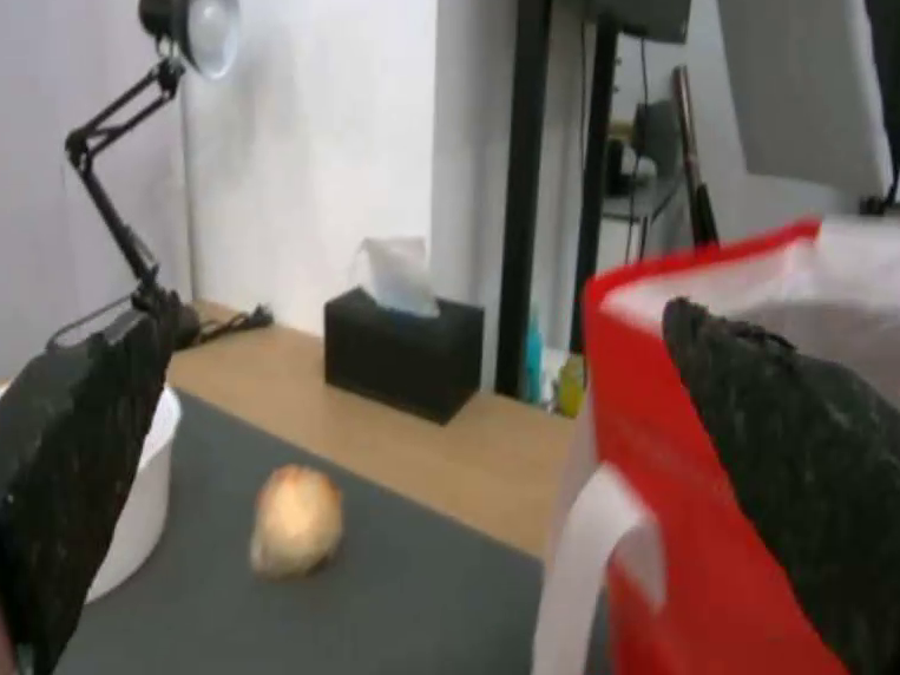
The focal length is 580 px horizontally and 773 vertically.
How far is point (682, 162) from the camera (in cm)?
249.8
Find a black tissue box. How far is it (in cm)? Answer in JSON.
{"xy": [406, 352], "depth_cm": 77.5}
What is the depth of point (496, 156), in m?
1.013
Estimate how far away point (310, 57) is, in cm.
94.1
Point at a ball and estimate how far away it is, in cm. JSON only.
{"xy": [297, 518], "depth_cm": 52.2}
